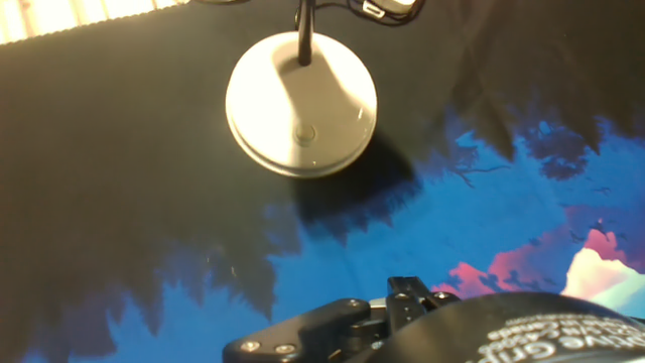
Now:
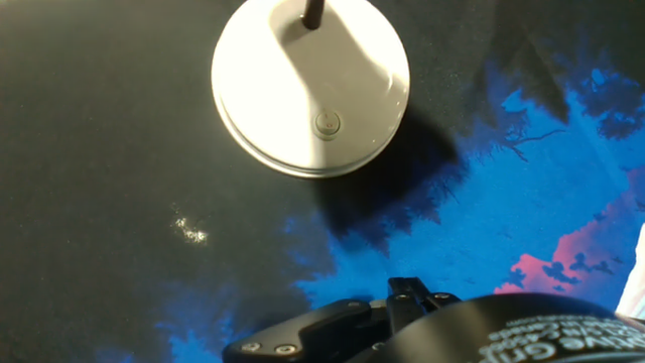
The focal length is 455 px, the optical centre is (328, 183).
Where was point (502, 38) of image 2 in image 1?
[462, 90]
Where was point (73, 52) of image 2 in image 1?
[128, 68]
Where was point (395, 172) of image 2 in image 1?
[359, 182]
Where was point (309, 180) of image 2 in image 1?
[289, 178]
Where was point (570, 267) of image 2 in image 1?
[504, 280]
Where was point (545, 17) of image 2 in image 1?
[502, 77]
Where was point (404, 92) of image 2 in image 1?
[372, 120]
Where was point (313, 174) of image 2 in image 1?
[291, 173]
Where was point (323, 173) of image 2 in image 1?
[298, 173]
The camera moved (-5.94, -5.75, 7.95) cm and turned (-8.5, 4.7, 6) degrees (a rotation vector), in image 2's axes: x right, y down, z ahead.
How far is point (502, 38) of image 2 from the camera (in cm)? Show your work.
In image 1: (462, 90)
Lens distortion: small
Without the rotation = (462, 90) rotated by (8.5, -4.7, -6) degrees = (413, 8)
Parallax in x = 413 - 502 = -89 px
Pixels from centre = 413 - 328 = 85 px
Depth = (focal length * move right - pixels from centre * move ahead) / parallax = (455 * (-5.94) - 85 * 7.95) / (-89) = (-2702.7 - 675.75) / (-89) = -3378.45 / (-89) = 38.0 cm
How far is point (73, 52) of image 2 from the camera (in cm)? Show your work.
In image 1: (128, 68)
Lens distortion: small
Without the rotation = (128, 68) rotated by (8.5, -4.7, -6) degrees = (55, 12)
Parallax in y = 12 - 52 = -40 px
Pixels from centre = 12 - 183 = -171 px
Depth = (focal length * move down - pixels from centre * move ahead) / parallax = (455 * (-5.75) - (-171) * 7.95) / (-40) = (-2616.25 - (-1359.45)) / (-40) = -1256.8 / (-40) = 31.4 cm
